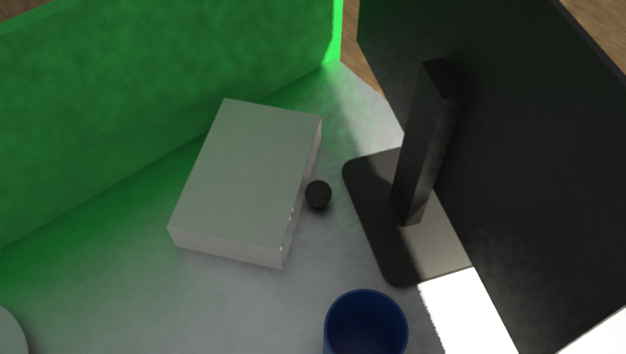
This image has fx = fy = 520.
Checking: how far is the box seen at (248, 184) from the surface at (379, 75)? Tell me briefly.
approx 0.248 m

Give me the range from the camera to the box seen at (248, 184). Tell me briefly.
Looks like 0.721 m.

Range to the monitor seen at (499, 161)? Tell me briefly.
About 0.491 m from the camera.

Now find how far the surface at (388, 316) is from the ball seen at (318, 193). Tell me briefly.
Just about 0.206 m.

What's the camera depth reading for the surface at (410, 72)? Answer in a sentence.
I'd say 0.645 m.

